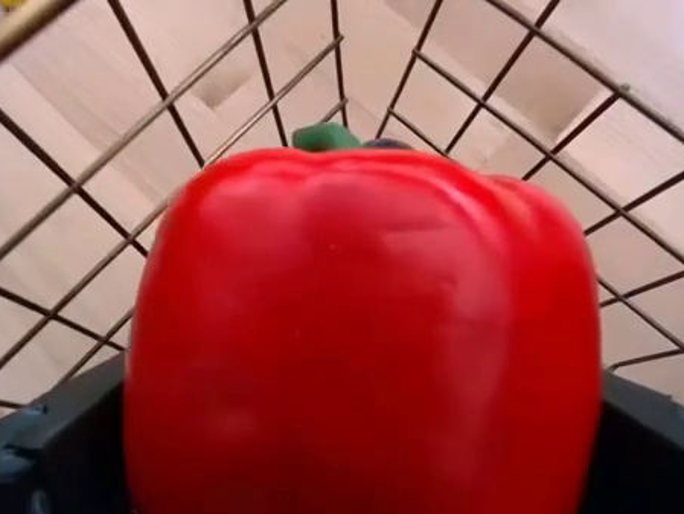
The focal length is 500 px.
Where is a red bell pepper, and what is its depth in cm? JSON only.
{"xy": [364, 336], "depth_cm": 6.2}
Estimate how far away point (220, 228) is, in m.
0.07
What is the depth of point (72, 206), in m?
0.20
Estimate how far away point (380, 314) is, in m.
0.06
